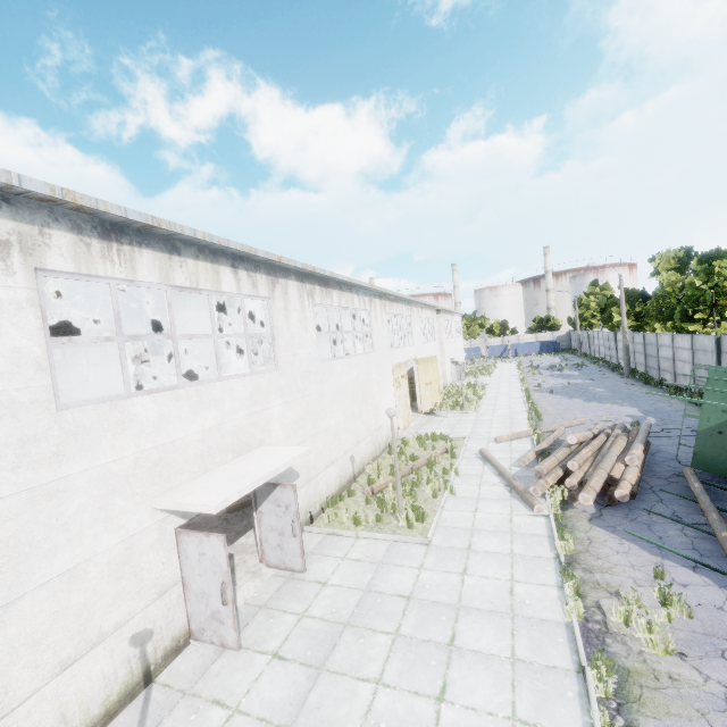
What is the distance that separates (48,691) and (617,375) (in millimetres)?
39615

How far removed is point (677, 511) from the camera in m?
9.80

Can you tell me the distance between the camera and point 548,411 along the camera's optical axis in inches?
883

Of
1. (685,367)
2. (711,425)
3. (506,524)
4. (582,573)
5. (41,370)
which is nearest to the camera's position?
(41,370)

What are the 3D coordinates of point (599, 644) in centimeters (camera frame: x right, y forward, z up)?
(394, 607, -470)

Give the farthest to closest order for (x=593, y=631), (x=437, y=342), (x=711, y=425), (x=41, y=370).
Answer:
(x=437, y=342), (x=711, y=425), (x=593, y=631), (x=41, y=370)

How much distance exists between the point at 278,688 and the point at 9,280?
733 centimetres

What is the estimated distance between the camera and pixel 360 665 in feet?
20.3

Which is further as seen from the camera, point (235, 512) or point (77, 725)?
point (235, 512)

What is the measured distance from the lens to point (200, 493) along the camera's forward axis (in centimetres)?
655

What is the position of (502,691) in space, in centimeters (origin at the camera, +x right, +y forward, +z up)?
(209, 546, -493)

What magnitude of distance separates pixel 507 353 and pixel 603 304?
55.4 ft

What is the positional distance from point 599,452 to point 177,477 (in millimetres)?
13474

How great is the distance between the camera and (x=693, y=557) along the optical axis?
7945 millimetres

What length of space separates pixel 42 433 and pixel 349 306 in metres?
11.5

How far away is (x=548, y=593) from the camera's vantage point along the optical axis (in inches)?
289

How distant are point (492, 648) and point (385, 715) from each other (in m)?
2.11

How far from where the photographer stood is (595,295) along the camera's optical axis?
2173 inches

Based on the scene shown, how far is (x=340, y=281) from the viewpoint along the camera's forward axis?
14.4m

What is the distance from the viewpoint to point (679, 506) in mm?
10062

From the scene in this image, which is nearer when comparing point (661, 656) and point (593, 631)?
point (661, 656)

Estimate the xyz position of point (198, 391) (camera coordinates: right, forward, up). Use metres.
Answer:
(-3.50, 7.71, -0.59)
